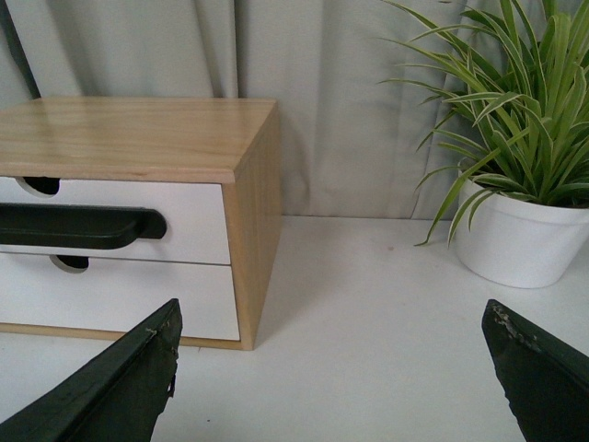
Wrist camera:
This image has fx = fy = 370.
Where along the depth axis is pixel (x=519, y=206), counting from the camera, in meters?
about 0.424 m
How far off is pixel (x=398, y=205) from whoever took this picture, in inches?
about 24.3 in
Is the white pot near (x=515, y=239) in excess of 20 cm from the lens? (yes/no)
yes
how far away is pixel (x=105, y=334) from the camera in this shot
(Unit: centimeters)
about 40.1 cm
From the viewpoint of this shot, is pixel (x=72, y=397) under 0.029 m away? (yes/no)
no
